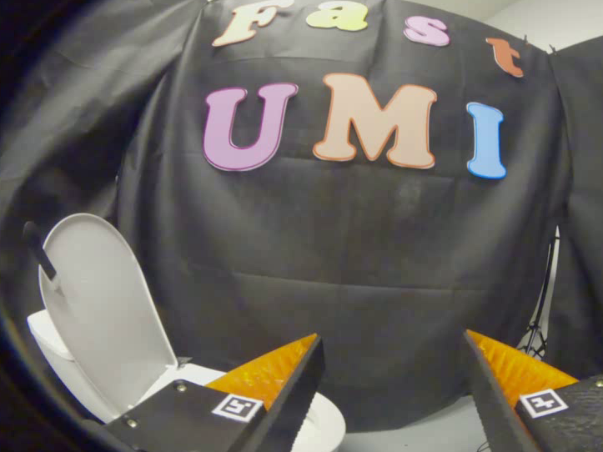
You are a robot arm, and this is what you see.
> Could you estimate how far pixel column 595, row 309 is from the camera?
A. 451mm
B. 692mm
A
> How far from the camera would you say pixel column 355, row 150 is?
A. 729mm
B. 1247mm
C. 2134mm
A
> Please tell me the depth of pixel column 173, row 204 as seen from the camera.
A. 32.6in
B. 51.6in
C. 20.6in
A
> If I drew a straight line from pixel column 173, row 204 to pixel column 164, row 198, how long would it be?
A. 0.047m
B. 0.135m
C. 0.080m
A
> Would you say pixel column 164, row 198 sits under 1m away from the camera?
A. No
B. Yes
B
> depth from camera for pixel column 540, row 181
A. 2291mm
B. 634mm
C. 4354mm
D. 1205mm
B
